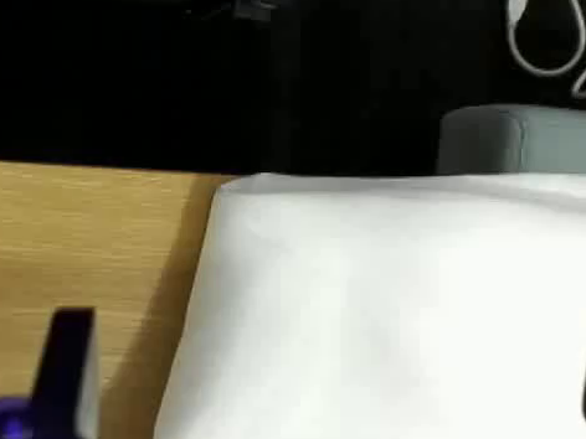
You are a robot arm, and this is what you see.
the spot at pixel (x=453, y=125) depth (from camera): 107 centimetres
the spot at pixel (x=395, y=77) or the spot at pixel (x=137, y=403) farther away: the spot at pixel (x=395, y=77)
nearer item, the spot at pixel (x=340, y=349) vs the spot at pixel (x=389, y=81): the spot at pixel (x=340, y=349)
